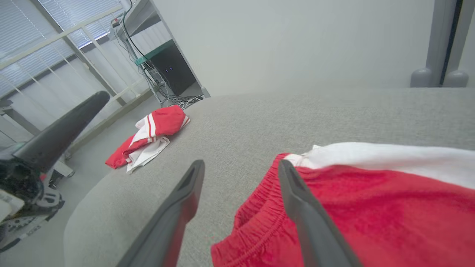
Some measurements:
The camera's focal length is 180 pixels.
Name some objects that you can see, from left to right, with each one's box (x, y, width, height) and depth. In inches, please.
- red and white cloth: [105, 105, 85, 68]; 14.4 in
- white cloth: [127, 136, 43, 38]; 14.5 in

